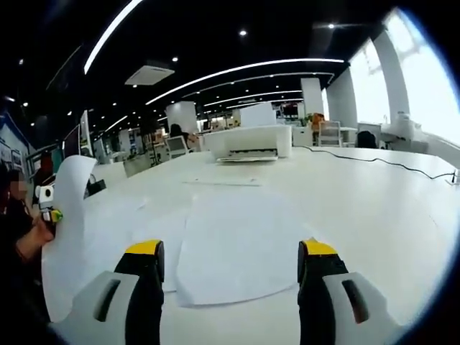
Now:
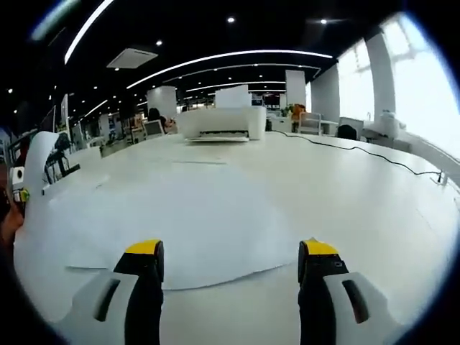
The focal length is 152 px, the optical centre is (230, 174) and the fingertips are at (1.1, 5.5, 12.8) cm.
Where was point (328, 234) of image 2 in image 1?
[346, 246]
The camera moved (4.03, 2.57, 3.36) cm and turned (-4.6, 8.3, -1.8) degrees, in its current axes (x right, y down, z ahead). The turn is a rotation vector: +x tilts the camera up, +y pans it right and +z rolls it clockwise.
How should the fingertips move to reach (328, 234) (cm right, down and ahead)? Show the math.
In image 1: (346, 246)
Lens distortion: too large to triangulate
Depth by eye ≈ 13.3 cm
Right of the camera ≈ 10.8 cm
Down from the camera ≈ 6.6 cm
Offset = (right, down, depth) − fingertips = (10.8, 6.6, 13.3) − (1.1, 5.5, 12.8) = (9.7, 1.1, 0.5) cm
Between the fingers? no
